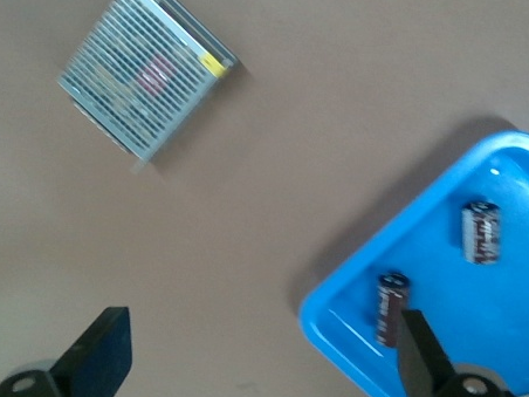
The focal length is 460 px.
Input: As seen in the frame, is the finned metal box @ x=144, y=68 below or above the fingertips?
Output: above
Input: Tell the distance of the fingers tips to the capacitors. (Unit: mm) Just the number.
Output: 263
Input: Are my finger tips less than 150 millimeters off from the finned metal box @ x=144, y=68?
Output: no
